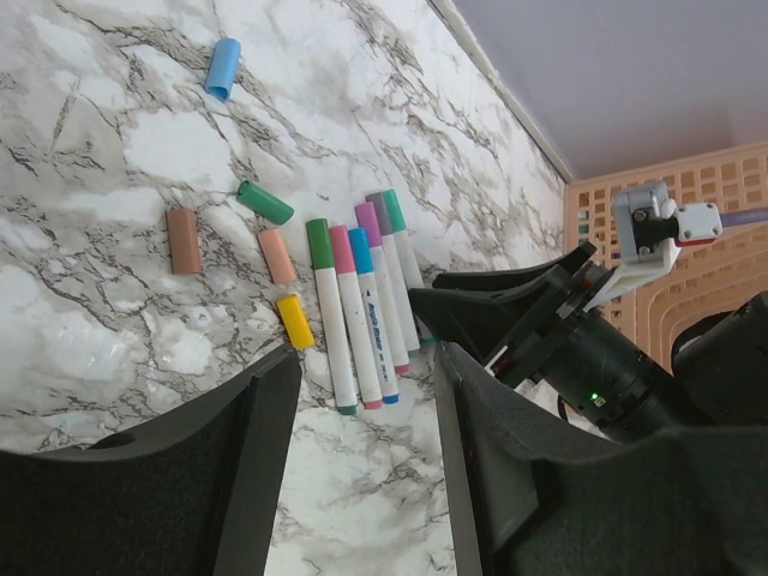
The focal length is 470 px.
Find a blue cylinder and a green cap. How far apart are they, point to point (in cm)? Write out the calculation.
Blue cylinder: at (225, 59), depth ≈ 24.1 cm
Green cap: at (252, 195), depth ≈ 24.7 cm
Offset in the image plane ≈ 7.0 cm
Depth offset = 24.7 − 24.1 = 0.6 cm
Straight-line distance = √(offset in the image plane² + depth offset²) = √(7.0² + 0.6²) = 7.0 cm
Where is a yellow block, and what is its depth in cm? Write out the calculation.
Location: (289, 306)
Opposite edges: (285, 297), (305, 347)
Size in pixels = √((305 − 285)² + (347 − 297)²) = 54 px
Actual size ≈ 3.1 cm
Distance = focal length × actual size ÷ size in pixels = 470 × 3.1 ÷ 54 = 27.0 cm
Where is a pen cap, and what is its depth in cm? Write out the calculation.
Location: (361, 252)
Opposite edges: (355, 228), (366, 272)
Size in pixels = √((366 − 355)² + (272 − 228)²) = 45 px
Actual size ≈ 3.0 cm
Distance = focal length × actual size ÷ size in pixels = 470 × 3.0 ÷ 45 = 31.3 cm
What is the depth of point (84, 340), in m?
0.19
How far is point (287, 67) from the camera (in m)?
0.28
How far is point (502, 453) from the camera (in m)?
0.07
